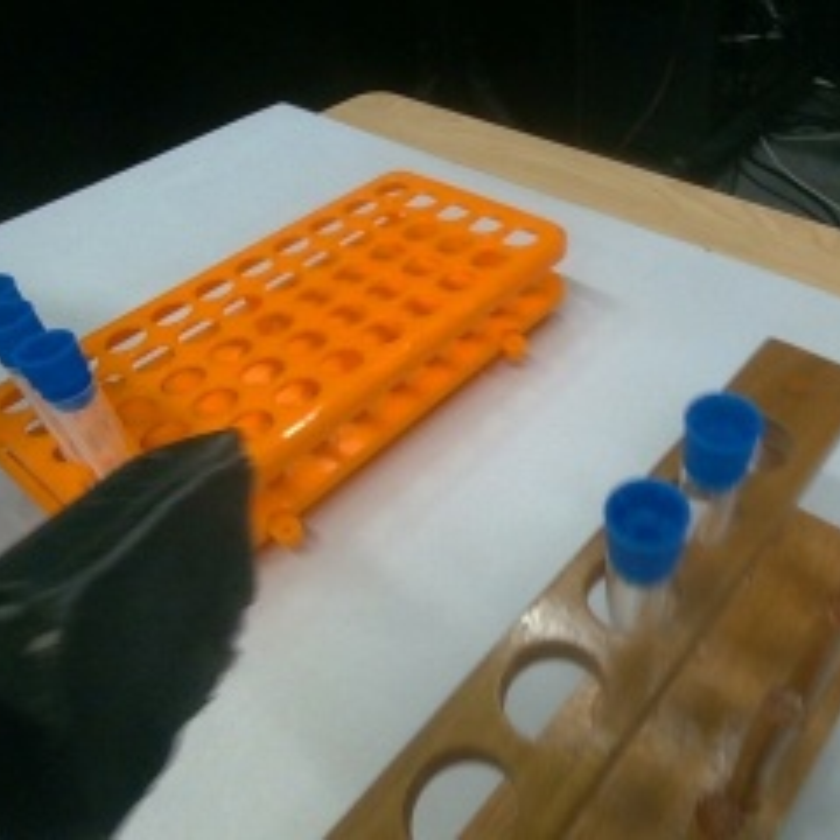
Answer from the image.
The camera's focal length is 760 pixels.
Tell me the width of the blue-capped test tube at (649, 512) in the real world. Report lengths in m.
0.013 meters

How far does the blue-capped test tube at (649, 512) sit from the orange rack at (323, 337) (m)?
0.210 meters

How far is the blue-capped test tube at (649, 512) from where the picture was taken (m)?
0.147 meters

